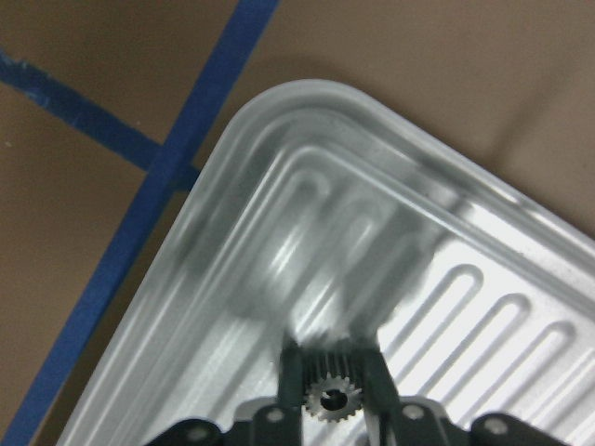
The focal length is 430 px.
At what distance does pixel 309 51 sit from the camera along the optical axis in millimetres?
125

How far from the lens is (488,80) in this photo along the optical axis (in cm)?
12.6

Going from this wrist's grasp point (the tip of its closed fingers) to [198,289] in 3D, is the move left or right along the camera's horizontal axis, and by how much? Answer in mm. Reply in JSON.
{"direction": "left", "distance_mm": 46}

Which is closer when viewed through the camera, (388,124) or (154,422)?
(388,124)

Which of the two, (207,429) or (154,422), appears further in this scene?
(154,422)

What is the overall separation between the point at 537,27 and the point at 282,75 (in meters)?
0.074

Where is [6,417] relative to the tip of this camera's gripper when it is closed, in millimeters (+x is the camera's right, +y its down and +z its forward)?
(-127, 19, 8)

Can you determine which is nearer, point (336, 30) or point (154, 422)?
point (336, 30)

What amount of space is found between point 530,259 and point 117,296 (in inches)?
5.50

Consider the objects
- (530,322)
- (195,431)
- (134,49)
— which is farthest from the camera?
(530,322)

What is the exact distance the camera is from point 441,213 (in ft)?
0.449

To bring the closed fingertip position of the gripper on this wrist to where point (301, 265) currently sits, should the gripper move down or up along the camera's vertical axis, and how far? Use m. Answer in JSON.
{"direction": "up", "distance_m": 0.044}

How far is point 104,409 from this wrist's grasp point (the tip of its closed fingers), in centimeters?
8.5

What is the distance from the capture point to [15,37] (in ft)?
0.412

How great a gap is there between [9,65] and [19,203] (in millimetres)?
43

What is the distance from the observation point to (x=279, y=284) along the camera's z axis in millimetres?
146

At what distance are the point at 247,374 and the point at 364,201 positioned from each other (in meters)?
0.077

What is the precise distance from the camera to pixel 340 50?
125mm

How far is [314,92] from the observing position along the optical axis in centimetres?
12.2

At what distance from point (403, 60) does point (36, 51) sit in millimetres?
108

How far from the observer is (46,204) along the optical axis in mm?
141

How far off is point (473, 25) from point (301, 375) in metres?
0.118

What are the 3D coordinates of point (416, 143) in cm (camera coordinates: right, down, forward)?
(3.4, -2.3, 12.5)

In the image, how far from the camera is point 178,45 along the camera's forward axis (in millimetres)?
125

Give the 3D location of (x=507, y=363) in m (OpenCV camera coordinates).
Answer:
(0.074, 0.050, 0.153)

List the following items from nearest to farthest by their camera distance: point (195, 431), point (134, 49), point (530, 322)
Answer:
point (195, 431)
point (134, 49)
point (530, 322)

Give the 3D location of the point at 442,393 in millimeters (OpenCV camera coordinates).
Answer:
(52, 62, 158)
